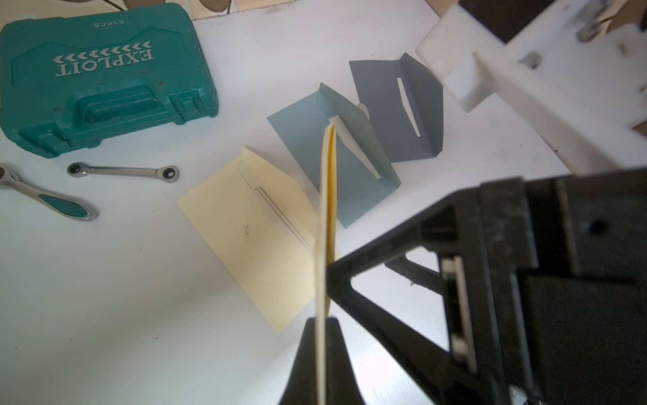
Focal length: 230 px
[request] Estimate how far the surface at [111, 156] lies from the surface at [127, 352] in the physical scene. Answer in meters. Return JSON.
[reply] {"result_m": 0.244}
[request] Quick one: depth of the green EXPLOIT tool case @ [101, 77], in meters? Return JSON.
[reply] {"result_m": 0.303}
[request] Depth estimate for the blue-grey envelope @ [305, 140], please. Answer in meters. Return JSON.
[reply] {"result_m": 0.370}
[request] Is the dark grey envelope @ [385, 105] in excess of 0.2 metres from the lens? Return JSON.
[reply] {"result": true}
[request] I'm trying to tell which is farther from the camera, the surface at [127, 352] or the surface at [225, 113]. Return JSON.
[reply] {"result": "surface at [225, 113]"}
[request] Which is nearer to the camera, would you say: the surface at [289, 183] or the surface at [447, 155]? Return JSON.
[reply] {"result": "surface at [289, 183]"}
[request] How far into the scene is the surface at [110, 257], counting from the camera, in meters? Return JSON.
[reply] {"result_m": 0.281}
